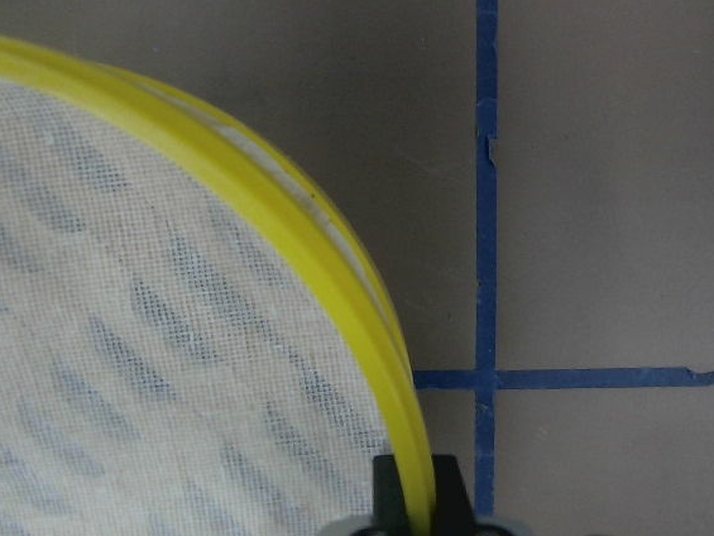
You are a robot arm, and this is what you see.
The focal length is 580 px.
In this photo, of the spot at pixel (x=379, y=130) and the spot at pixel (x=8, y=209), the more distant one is the spot at pixel (x=379, y=130).
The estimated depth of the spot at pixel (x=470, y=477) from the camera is 297 millimeters.
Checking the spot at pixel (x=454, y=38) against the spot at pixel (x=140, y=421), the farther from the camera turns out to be the spot at pixel (x=454, y=38).
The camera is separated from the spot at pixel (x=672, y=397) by 292 millimeters.
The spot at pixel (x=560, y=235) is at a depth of 285 millimeters.
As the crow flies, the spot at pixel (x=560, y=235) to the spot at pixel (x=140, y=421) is 209 millimeters.
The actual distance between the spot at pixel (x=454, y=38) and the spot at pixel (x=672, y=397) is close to 210 millimeters.
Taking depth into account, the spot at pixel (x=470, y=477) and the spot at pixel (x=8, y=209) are 241 millimeters apart.
